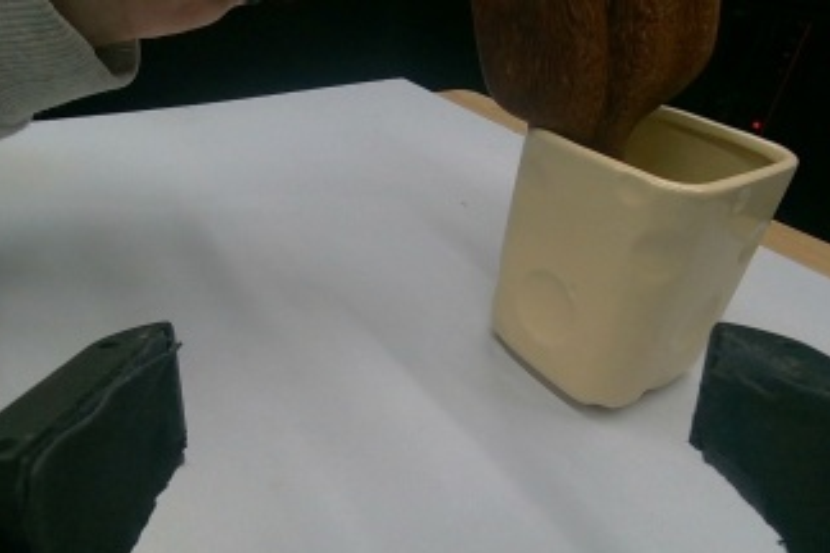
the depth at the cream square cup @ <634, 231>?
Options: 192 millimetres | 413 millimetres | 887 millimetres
192 millimetres

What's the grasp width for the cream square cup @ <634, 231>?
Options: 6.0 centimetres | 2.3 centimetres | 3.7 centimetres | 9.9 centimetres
9.9 centimetres

